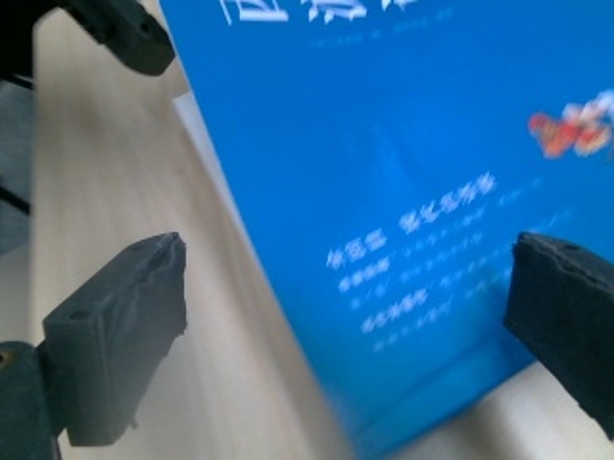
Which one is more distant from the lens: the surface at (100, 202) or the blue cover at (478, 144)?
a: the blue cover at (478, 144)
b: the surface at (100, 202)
b
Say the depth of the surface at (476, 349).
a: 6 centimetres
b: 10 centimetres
b
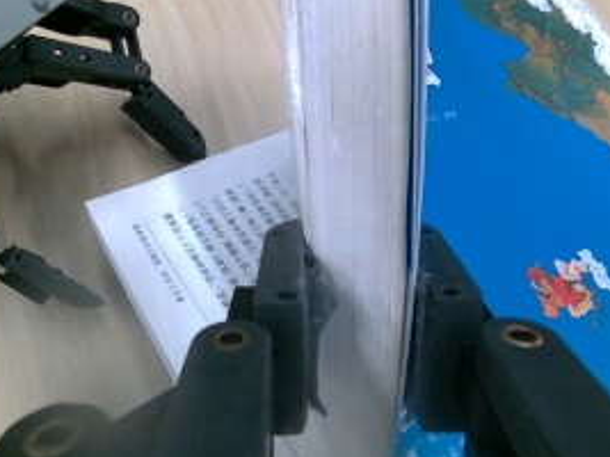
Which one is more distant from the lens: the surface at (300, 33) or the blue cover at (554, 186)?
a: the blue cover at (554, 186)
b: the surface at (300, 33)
a
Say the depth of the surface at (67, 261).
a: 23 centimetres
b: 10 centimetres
a
